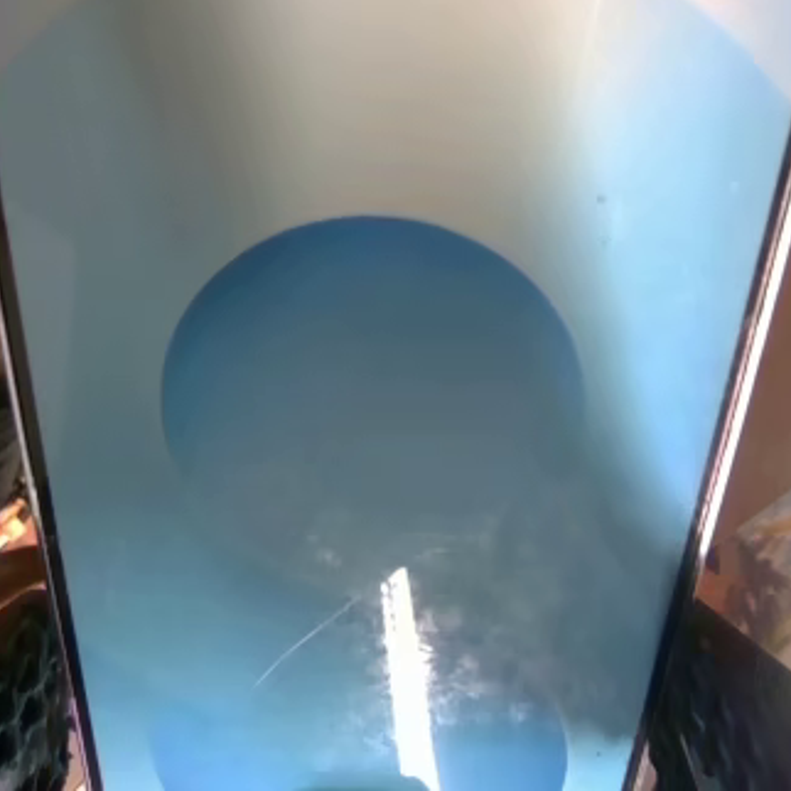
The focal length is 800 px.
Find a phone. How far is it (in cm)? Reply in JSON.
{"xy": [396, 143], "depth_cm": 6.8}
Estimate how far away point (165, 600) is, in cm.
8.9
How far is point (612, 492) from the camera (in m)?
0.081
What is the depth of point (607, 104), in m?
0.066
